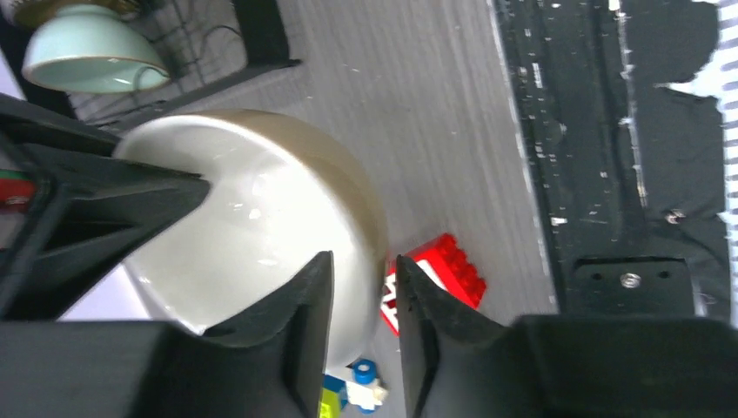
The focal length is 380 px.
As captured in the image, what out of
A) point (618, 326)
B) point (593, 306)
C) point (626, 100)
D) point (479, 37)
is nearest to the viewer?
point (618, 326)

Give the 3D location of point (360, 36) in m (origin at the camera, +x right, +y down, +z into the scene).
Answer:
(-0.007, -0.143, 0.306)

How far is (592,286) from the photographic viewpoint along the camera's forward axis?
0.288 metres

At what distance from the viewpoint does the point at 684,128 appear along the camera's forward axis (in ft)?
0.741

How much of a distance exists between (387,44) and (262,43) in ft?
0.320

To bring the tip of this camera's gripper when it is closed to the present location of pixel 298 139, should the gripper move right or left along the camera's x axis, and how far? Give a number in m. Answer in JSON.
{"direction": "left", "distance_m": 0.022}

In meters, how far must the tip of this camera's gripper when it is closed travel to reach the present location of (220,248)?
0.078

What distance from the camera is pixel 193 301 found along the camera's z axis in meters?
0.175

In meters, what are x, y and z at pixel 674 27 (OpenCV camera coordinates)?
(0.174, -0.105, 0.212)

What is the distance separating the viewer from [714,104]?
21.6 centimetres

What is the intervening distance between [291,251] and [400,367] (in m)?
0.121

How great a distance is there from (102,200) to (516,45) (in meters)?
0.256

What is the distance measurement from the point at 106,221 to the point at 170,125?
1.56 inches

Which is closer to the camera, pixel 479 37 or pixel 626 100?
pixel 626 100

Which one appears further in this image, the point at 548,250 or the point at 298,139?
the point at 548,250

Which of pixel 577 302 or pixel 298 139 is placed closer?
pixel 298 139

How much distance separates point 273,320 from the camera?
0.247 feet

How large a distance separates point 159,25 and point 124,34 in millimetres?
68

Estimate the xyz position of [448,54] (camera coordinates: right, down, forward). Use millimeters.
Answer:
(59, -117, 279)

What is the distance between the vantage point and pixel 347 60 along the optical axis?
12.58 inches

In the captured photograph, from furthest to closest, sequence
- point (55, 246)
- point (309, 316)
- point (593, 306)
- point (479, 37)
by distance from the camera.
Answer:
point (593, 306) → point (479, 37) → point (55, 246) → point (309, 316)

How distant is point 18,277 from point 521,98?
0.919 feet

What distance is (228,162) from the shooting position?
0.165 meters

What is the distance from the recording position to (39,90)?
44.2 cm

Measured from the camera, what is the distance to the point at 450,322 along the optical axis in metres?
0.076

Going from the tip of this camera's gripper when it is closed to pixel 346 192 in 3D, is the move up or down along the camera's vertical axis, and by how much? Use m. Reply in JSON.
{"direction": "up", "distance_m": 0.024}

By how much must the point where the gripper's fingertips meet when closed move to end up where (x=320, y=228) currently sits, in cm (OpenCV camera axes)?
(-2.0, -1.0, 2.7)
